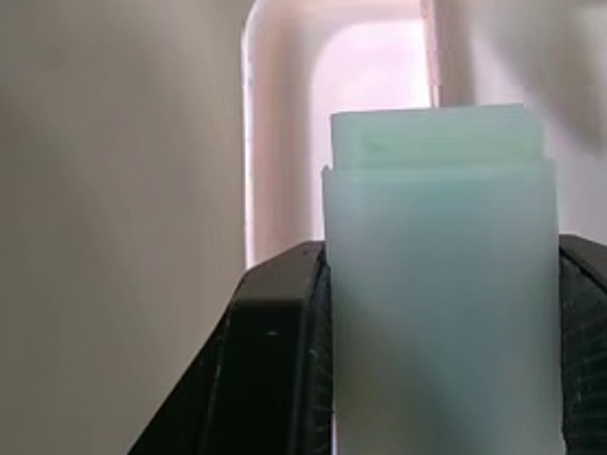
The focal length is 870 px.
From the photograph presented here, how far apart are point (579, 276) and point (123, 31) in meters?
0.170

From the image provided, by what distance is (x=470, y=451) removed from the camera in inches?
3.56

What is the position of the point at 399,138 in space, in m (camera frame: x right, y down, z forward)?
(0.011, -0.010, 0.095)

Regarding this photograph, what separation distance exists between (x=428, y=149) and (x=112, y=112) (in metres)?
0.145

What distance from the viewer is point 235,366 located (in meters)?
0.072

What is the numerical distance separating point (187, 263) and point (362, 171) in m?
0.130

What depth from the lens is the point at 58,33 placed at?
9.01 inches

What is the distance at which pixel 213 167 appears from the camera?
21.9 centimetres

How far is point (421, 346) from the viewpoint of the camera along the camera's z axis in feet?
0.293

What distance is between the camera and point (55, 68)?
0.745 ft

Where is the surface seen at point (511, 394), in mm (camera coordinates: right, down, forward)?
(22, 17, 89)

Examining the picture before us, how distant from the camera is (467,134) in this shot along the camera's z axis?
0.094 m

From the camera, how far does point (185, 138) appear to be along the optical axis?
220 millimetres

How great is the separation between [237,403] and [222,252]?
0.488ft

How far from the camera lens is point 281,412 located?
67 mm

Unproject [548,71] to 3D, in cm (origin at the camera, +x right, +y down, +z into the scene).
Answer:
(5.8, -3.7, 20.0)
